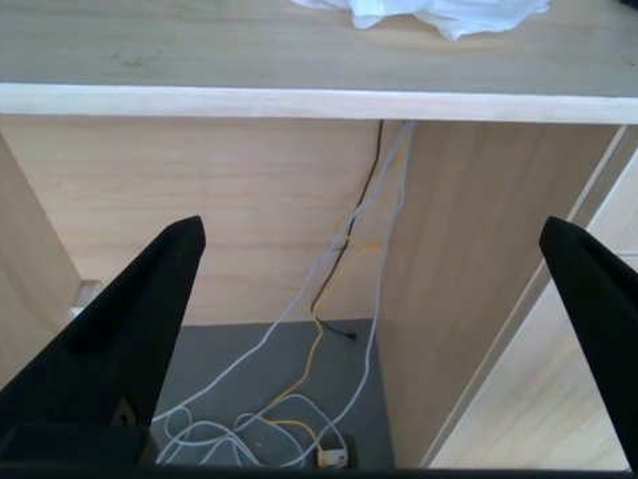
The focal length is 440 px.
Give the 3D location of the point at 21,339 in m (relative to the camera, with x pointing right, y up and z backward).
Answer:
(-0.559, -0.190, -0.861)

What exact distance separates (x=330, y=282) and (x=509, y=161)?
70.4 centimetres

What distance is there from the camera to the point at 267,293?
45.41 inches

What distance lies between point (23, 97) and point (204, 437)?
3.246 ft

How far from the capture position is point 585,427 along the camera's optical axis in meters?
0.64

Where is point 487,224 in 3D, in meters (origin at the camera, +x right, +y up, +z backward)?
(0.201, 0.017, -0.517)

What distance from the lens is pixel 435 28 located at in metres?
0.31

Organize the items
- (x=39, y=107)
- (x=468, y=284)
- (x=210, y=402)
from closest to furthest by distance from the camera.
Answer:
(x=39, y=107)
(x=468, y=284)
(x=210, y=402)

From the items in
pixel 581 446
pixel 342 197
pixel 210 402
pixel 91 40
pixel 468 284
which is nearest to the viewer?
pixel 91 40

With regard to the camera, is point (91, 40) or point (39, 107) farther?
point (91, 40)

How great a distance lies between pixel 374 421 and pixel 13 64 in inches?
40.39

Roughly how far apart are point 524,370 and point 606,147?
29.8cm

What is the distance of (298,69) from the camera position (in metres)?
0.26

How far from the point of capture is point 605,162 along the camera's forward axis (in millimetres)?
311

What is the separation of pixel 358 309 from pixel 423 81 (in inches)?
39.24

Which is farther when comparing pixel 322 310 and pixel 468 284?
pixel 322 310

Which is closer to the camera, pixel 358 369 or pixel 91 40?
pixel 91 40

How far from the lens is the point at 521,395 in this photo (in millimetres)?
553

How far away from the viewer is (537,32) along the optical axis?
0.34m

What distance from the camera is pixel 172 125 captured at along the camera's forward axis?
815 mm

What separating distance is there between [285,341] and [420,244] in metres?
0.57

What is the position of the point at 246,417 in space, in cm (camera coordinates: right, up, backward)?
(-17.4, -43.4, -108.0)

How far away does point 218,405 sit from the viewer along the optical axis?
1101mm
